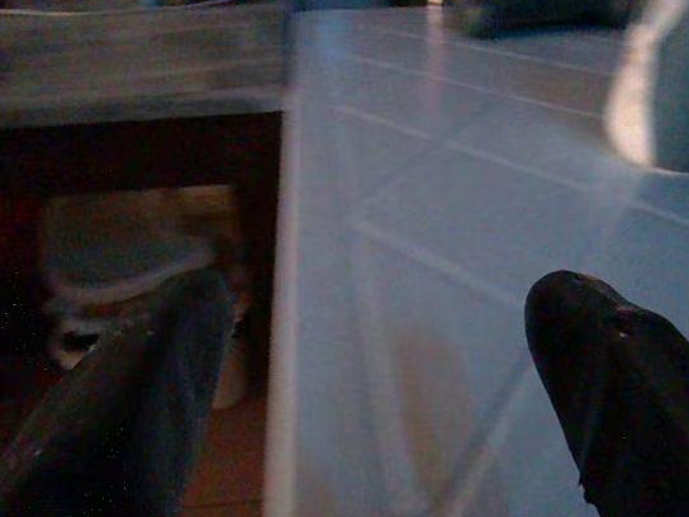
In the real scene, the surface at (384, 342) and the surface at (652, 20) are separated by 19.8cm, point to point.
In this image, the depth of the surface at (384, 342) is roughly 17.1cm.
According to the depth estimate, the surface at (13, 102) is 39.3cm from the camera.
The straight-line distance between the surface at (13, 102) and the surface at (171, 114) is 12.0cm.
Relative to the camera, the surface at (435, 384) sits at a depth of 15.7cm.
